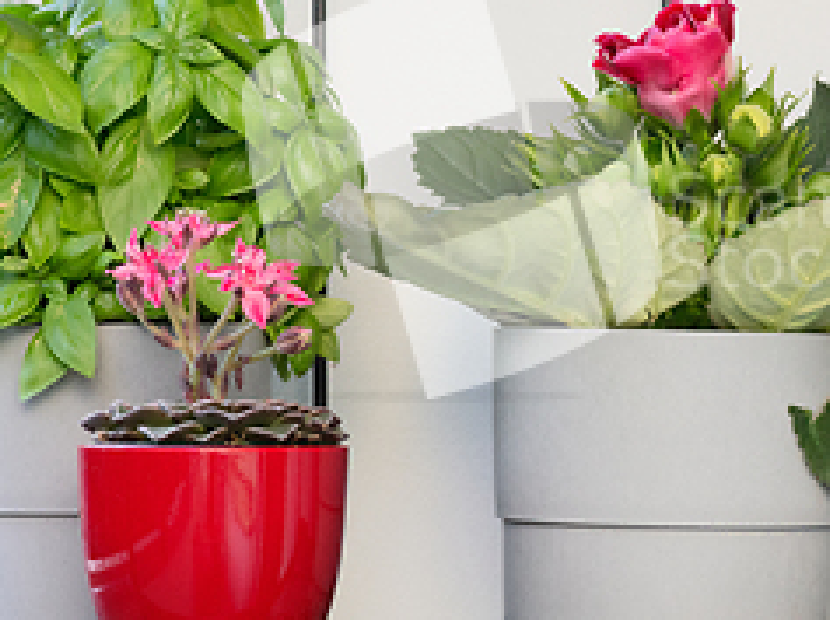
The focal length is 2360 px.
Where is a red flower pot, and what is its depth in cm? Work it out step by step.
Pixel: (211, 551)
Edge pixels: (85, 551), (337, 551)
Apparent span = 337 - 85 = 252 px
Actual span ≈ 9.4 cm
Distance = focal length * actual span / apparent span = 2360 * 9.4 / 252 = 88.0 cm
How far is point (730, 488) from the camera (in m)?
0.901
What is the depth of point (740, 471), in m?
0.902
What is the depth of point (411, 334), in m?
1.094
